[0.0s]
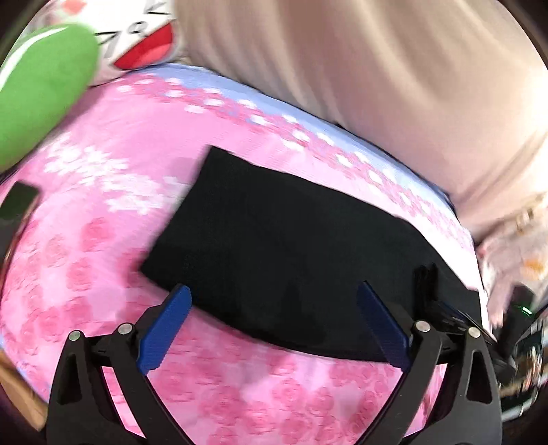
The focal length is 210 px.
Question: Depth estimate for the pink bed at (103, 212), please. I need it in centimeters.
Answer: 15.8 cm

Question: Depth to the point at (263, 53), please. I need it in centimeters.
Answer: 36.4 cm

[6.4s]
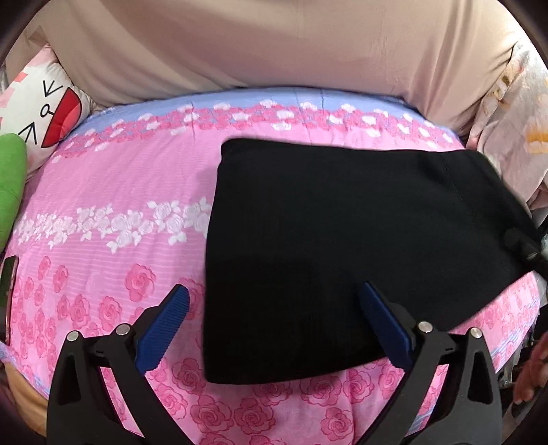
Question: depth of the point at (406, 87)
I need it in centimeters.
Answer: 39.4 cm

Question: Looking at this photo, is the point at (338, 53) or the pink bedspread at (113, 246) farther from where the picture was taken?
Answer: the point at (338, 53)

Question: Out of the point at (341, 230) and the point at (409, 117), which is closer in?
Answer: the point at (341, 230)

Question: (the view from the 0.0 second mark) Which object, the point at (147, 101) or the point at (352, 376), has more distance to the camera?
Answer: the point at (147, 101)

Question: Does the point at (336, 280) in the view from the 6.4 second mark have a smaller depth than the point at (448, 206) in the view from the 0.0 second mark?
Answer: yep

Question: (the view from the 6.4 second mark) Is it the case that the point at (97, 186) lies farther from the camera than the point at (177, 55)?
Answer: nope

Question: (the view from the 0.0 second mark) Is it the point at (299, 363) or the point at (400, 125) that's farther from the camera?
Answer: the point at (400, 125)

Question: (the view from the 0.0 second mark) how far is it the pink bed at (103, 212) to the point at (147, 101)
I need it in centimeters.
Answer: 25.6 cm

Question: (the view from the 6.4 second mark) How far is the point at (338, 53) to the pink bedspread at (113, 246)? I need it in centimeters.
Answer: 51.4 cm

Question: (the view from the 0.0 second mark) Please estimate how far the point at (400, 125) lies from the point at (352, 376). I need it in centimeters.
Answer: 48.6 cm

